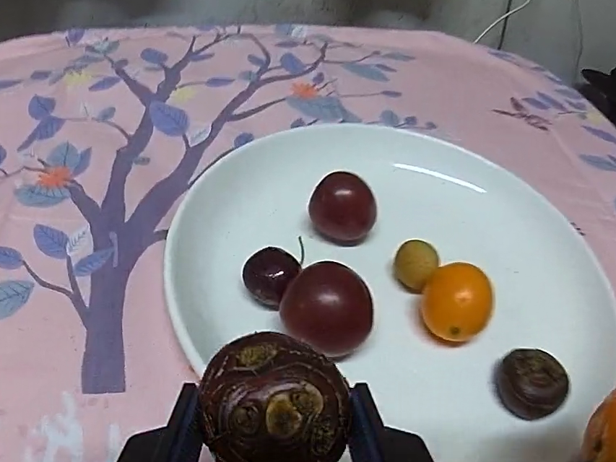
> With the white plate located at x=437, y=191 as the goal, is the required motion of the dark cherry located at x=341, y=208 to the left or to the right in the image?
right
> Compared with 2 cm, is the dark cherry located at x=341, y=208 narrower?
no
